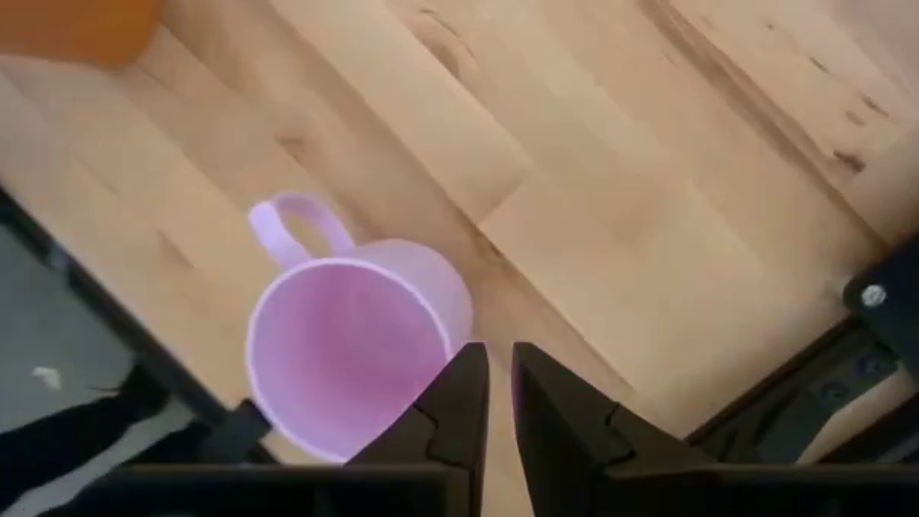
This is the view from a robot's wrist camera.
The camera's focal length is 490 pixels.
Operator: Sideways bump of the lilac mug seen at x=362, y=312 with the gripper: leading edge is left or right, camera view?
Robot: left
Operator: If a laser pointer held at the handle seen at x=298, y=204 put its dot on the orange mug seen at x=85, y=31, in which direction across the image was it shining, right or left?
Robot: left
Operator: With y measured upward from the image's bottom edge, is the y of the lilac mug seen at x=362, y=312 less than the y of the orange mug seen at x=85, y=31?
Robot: yes
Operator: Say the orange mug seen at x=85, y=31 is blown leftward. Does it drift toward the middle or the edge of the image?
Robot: the edge
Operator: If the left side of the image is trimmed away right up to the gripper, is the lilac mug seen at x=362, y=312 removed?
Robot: yes
